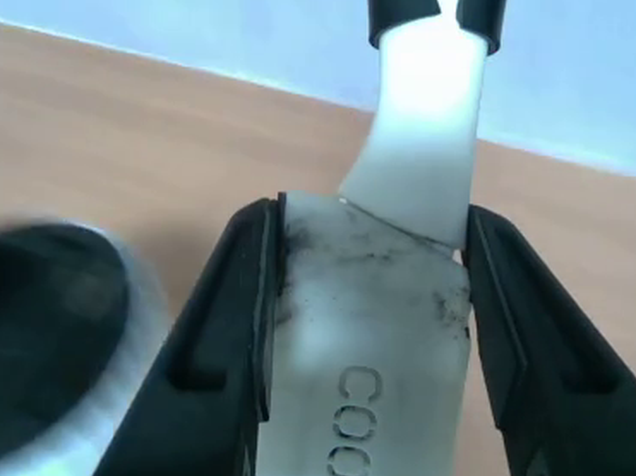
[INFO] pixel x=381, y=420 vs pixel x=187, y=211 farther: Pixel x=187, y=211.
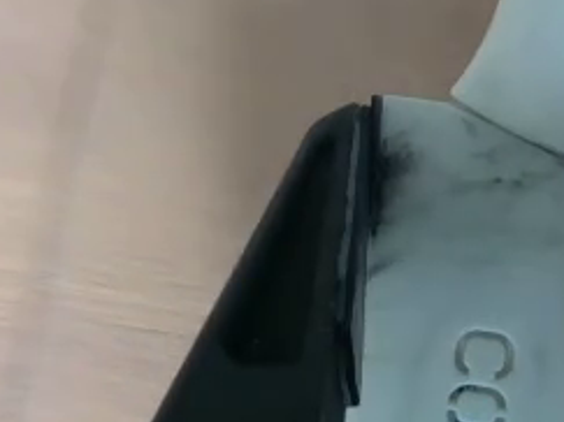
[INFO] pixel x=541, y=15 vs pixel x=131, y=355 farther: Pixel x=131, y=355.
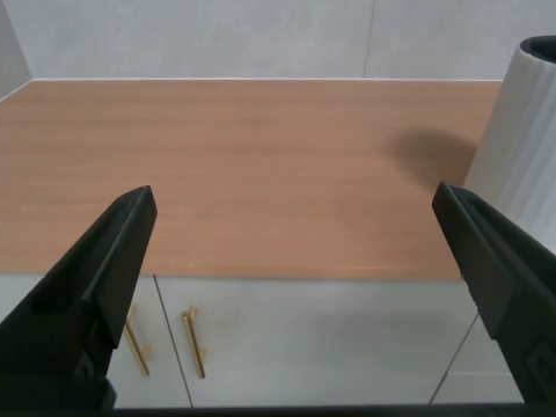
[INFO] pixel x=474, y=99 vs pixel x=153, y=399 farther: Pixel x=474, y=99.
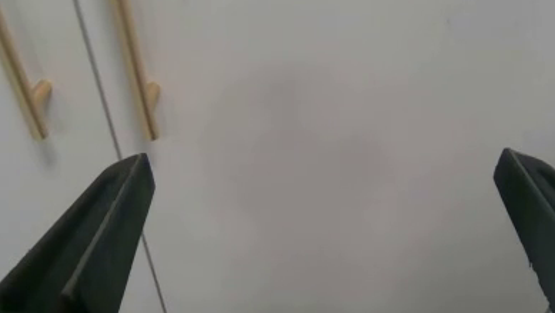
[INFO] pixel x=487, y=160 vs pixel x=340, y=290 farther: Pixel x=340, y=290.
